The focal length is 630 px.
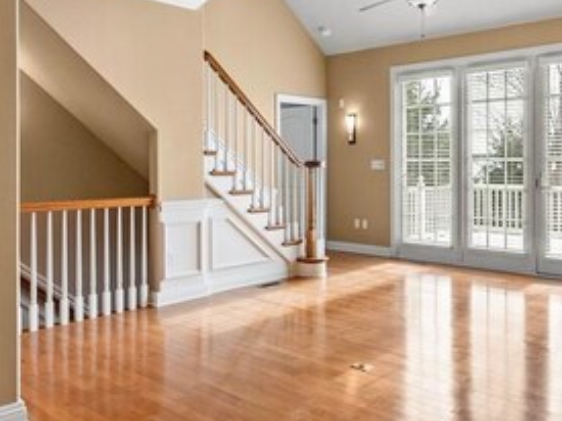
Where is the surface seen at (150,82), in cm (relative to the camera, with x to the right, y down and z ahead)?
(-113, -112, 547)

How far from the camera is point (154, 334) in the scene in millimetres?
4774

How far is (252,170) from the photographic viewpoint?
7001mm

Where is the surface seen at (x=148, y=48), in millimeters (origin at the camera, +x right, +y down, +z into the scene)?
(-1145, -1418, 5441)

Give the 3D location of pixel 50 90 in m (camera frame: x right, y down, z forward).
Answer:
(-2.21, -1.16, 6.10)

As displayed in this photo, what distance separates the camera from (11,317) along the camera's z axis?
3.17 m

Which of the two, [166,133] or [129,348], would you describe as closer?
[129,348]

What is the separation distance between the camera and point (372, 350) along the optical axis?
430 centimetres

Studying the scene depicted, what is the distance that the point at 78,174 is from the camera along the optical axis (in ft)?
21.2

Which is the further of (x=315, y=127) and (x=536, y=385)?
(x=315, y=127)

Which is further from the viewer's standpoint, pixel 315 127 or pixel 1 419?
pixel 315 127

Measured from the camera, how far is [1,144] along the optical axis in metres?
3.04

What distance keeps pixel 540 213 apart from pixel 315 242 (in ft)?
8.19

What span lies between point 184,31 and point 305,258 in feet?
8.88

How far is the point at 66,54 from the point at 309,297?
2.99m

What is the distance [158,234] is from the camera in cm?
562

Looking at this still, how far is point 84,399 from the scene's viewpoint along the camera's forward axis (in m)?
3.52

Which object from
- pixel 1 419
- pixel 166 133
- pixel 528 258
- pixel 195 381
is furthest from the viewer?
pixel 528 258

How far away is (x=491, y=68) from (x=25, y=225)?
204 inches

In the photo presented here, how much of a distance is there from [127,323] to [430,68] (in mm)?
4842

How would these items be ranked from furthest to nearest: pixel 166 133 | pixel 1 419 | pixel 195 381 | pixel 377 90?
pixel 377 90, pixel 166 133, pixel 195 381, pixel 1 419

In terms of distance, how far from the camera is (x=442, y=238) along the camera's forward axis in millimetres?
7812

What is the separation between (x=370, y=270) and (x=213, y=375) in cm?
375
